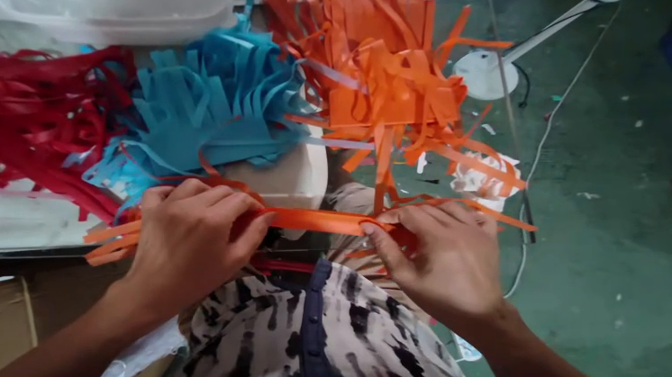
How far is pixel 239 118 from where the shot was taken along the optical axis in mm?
270

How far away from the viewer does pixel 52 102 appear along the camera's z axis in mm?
211

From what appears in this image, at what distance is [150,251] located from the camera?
18.4 centimetres

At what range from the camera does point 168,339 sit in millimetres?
678

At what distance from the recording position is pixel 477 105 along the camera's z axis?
137.7 cm

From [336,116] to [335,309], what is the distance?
35.5 cm

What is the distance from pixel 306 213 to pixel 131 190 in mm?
168

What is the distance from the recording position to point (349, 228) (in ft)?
0.916

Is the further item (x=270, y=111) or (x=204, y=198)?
(x=270, y=111)

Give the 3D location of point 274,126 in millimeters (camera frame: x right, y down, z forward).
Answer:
(-66, -85, 289)

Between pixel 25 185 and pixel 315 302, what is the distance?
15.76 inches

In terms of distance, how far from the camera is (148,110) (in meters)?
0.237

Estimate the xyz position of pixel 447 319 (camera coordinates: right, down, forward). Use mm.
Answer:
(83, 133, 231)

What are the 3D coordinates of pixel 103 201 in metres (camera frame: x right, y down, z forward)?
(-0.217, 0.015, 0.227)

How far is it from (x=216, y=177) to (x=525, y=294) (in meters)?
1.499

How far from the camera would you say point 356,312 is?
0.425 metres

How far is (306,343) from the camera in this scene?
1.033 feet

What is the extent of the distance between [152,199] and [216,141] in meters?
0.095

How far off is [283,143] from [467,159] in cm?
18.4
